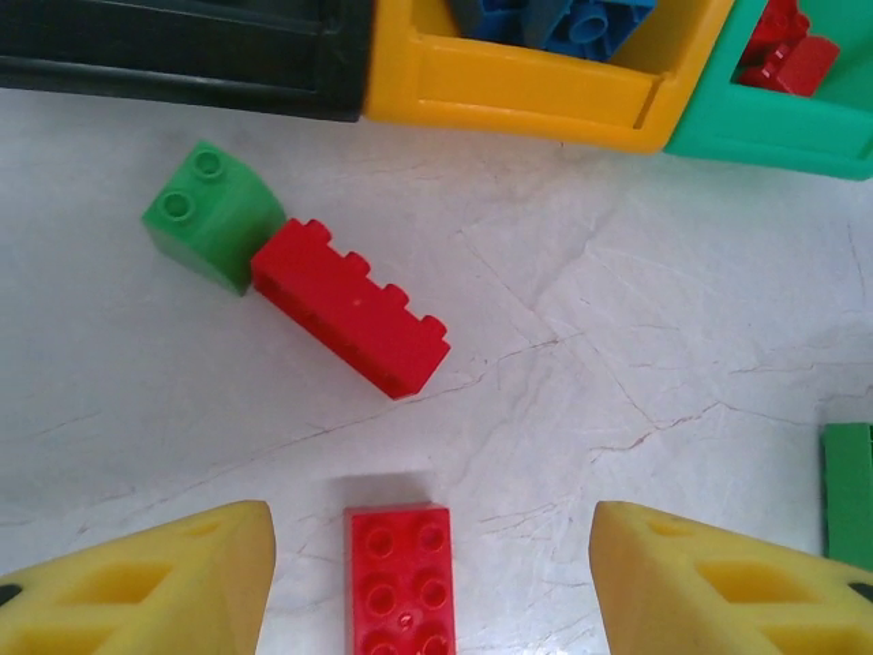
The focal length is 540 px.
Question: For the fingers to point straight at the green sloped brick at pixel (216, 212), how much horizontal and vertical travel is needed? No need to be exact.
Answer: left by 0.06 m, up by 0.03 m

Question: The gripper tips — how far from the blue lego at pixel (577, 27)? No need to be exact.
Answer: 0.18 m

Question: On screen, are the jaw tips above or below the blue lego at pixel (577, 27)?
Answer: below

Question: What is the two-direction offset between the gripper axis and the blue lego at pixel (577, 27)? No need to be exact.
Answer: right by 0.05 m, up by 0.09 m

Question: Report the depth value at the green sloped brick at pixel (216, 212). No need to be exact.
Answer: 0.16 m

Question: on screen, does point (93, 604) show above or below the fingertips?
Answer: below

